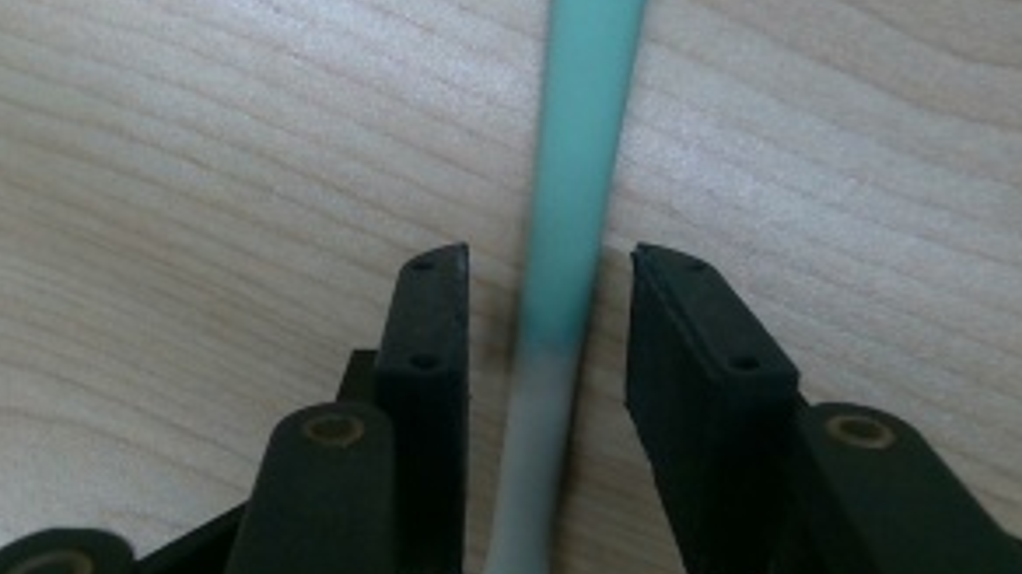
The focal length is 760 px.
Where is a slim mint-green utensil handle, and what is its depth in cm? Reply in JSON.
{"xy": [586, 145], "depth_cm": 11.1}
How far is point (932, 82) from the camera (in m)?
0.112
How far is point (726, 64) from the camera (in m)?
0.113
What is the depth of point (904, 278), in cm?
11.4
